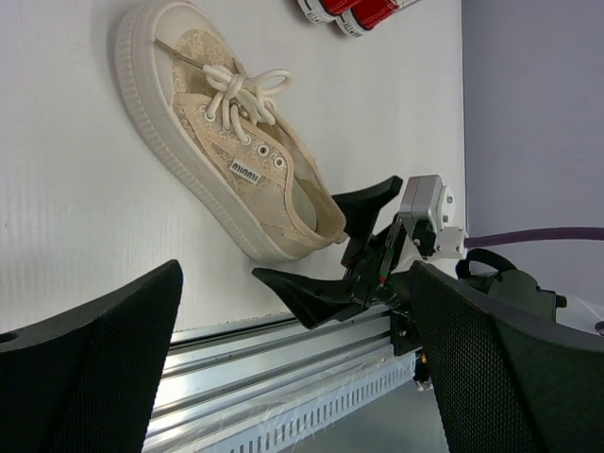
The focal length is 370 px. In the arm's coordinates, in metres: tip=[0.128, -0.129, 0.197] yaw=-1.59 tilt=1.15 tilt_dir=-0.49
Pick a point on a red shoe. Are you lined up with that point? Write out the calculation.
Red shoe: pixel (365, 14)
Where the gripper would land if it went straight down: (121, 265)
Offset right in the image ≈ 0.242 m
Offset up in the image ≈ 0.289 m
Image right, in the arm's axes = (cos(yaw), sin(yaw)) = (cos(-1.59), sin(-1.59)) = (-0.019, -1.000)
Image up, in the arm's axes = (-sin(yaw), cos(yaw)) = (1.000, -0.019)
Move = offset right * image right + offset up * image up = 0.242 * (-0.019, -1.000) + 0.289 * (1.000, -0.019) = (0.284, -0.247) m
Target = tip + move = (0.128, -0.129) + (0.284, -0.247) = (0.412, -0.376) m
Length of the move = sqrt(0.284^2 + (-0.247)^2) = 0.376 m
Lined up (within 0.02 m)? 0.376 >= 0.02, so no
